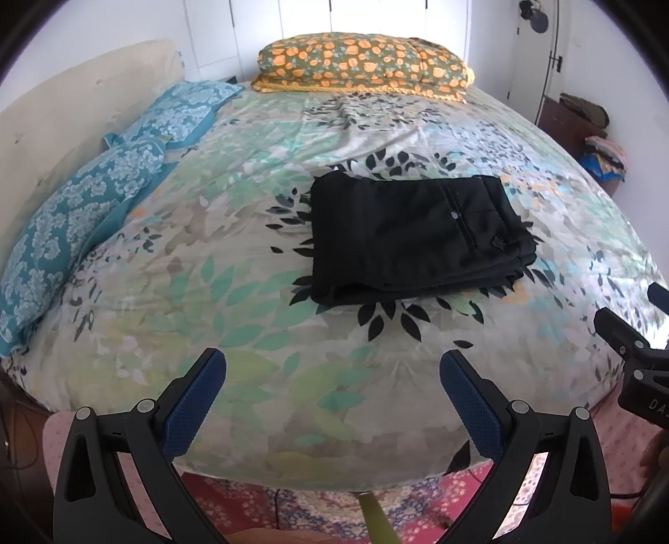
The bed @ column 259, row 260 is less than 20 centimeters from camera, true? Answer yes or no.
No.

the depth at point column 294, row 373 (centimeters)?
25.3 centimeters.

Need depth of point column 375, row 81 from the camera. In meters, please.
0.828 meters.

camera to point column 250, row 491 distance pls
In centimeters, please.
46.9 centimeters.

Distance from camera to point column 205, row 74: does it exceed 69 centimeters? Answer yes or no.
Yes.

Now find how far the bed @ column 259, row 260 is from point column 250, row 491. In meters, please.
0.590 meters.

